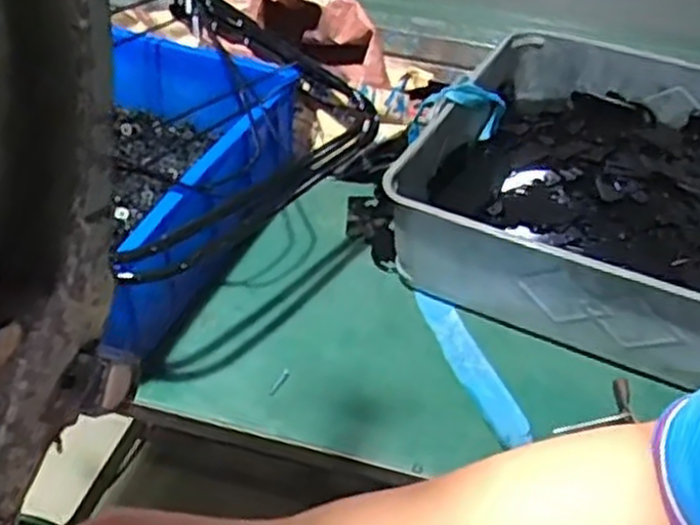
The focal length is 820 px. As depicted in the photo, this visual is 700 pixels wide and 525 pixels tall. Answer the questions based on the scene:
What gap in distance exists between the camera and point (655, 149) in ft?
3.081

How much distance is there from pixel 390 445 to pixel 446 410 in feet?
0.218

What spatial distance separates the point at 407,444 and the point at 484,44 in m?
0.546

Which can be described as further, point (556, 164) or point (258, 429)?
point (556, 164)

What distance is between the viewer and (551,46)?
991 mm

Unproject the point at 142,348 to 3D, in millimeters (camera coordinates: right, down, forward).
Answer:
(-198, 82, 804)

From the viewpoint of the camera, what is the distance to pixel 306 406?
78.0 centimetres

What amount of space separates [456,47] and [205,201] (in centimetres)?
43.1

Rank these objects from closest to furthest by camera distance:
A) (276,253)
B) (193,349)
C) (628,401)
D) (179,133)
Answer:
1. (628,401)
2. (193,349)
3. (276,253)
4. (179,133)

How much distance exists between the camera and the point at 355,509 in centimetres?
37.2

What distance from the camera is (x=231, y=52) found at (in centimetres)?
99.1

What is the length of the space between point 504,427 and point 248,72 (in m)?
0.496

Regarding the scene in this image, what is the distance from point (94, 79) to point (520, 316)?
0.634m

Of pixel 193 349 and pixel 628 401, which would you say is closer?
pixel 628 401

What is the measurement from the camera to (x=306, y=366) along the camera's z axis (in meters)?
0.819

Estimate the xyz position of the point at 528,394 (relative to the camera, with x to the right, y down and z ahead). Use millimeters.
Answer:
(172, 127, 783)

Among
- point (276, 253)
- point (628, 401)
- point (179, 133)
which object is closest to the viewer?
point (628, 401)

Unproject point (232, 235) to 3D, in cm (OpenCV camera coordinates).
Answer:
(-11.0, -2.6, 77.4)

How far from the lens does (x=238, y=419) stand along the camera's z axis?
2.512 feet

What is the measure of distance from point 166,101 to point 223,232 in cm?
31.2

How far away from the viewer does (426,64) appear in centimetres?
106.5

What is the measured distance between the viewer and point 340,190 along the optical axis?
39.26 inches

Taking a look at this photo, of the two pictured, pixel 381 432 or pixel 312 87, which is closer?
pixel 381 432
